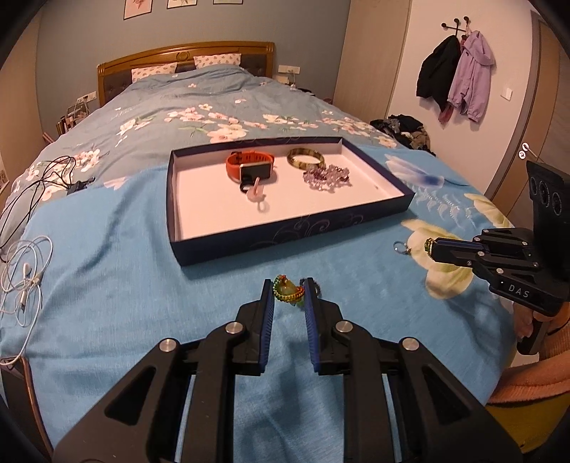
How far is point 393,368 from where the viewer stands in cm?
6.2

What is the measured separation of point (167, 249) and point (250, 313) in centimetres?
13.8

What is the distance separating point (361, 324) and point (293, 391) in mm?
77

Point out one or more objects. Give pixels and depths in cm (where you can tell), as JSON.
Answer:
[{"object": "woven red-green bracelet", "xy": [286, 290]}, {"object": "dark tray", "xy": [285, 242], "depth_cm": 21.4}, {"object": "pink ring charm", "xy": [258, 197]}, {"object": "bangle", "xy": [306, 158]}, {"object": "orange watch", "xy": [251, 167], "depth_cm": 26.7}]

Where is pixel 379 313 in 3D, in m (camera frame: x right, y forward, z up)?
(0.080, 0.169, -0.073)

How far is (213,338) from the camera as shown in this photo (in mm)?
72

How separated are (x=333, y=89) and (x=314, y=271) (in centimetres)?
283.4

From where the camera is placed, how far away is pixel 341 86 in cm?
218.7

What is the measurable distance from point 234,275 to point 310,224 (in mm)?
86

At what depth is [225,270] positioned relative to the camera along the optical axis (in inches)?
7.21

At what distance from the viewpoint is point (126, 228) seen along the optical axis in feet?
0.638

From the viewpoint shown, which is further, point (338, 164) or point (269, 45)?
point (269, 45)

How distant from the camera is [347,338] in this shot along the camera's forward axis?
73 millimetres

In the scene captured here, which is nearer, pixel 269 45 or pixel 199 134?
pixel 199 134

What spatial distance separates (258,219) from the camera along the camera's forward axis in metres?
0.233

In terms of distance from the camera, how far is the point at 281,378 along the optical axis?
12.3 centimetres

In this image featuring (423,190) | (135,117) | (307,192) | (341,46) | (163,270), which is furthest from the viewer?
(341,46)

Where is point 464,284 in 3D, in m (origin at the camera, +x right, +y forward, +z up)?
(0.214, 0.197, -0.066)
